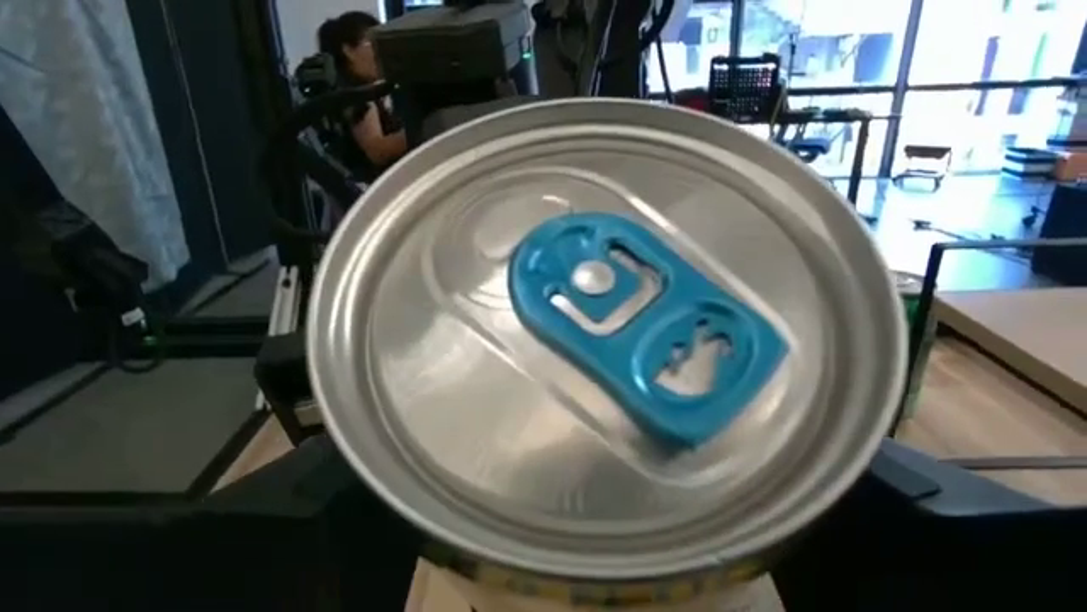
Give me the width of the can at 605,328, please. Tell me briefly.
Something like 6.5 cm.
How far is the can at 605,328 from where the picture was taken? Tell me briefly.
Close to 6.6 cm.
